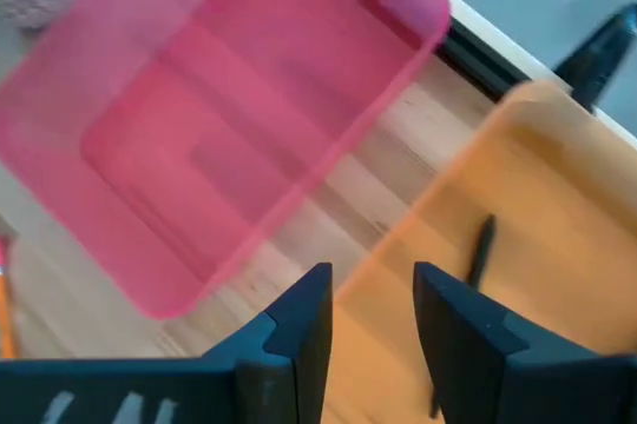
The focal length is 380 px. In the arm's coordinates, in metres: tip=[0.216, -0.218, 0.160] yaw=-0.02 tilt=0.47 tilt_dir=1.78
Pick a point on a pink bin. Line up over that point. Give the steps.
Pink bin: at (98, 95)
Going straight down, the gripper lands at: (381, 262)
Error right in the image ≈ -0.223 m
Error up in the image ≈ 0.129 m
Image right, in the arm's axes = (cos(yaw), sin(yaw)) = (cos(-0.02), sin(-0.02)) = (1.000, -0.020)
Image up, in the arm's axes = (-sin(yaw), cos(yaw)) = (0.020, 1.000)
Move = error right × image right + error up × image up = -0.223 × (1.000, -0.020) + 0.129 × (0.020, 1.000) = (-0.220, 0.133) m
Target = tip + move = (0.216, -0.218) + (-0.220, 0.133) = (-0.004, -0.085) m
Length of the move = √((-0.220)² + 0.133²) = 0.257 m
Lined up to begin with (within 0.02 m)? 0.257 ≥ 0.02, so no
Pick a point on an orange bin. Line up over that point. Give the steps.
Orange bin: at (570, 236)
Going straight down, the gripper lands at: (381, 262)
Error right in the image ≈ 0.132 m
Error up in the image ≈ 0.019 m
Image right, in the arm's axes = (cos(yaw), sin(yaw)) = (cos(-0.02), sin(-0.02)) = (1.000, -0.020)
Image up, in the arm's axes = (-sin(yaw), cos(yaw)) = (0.020, 1.000)
Move = error right × image right + error up × image up = 0.132 × (1.000, -0.020) + 0.019 × (0.020, 1.000) = (0.132, 0.016) m
Target = tip + move = (0.216, -0.218) + (0.132, 0.016) = (0.348, -0.202) m
Length of the move = √(0.132² + 0.016²) = 0.133 m
Lined up to begin with (within 0.02 m)? 0.133 ≥ 0.02, so no
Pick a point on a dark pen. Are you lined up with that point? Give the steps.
Dark pen: at (481, 250)
Going straight down, the gripper lands at: (381, 262)
Error right in the image ≈ 0.071 m
Error up in the image ≈ 0.008 m
Image right, in the arm's axes = (cos(yaw), sin(yaw)) = (cos(-0.02), sin(-0.02)) = (1.000, -0.020)
Image up, in the arm's axes = (-sin(yaw), cos(yaw)) = (0.020, 1.000)
Move = error right × image right + error up × image up = 0.071 × (1.000, -0.020) + 0.008 × (0.020, 1.000) = (0.071, 0.007) m
Target = tip + move = (0.216, -0.218) + (0.071, 0.007) = (0.287, -0.211) m
Length of the move = √(0.071² + 0.007²) = 0.071 m
Lined up (within 0.02 m)? 0.071 ≥ 0.02, so no
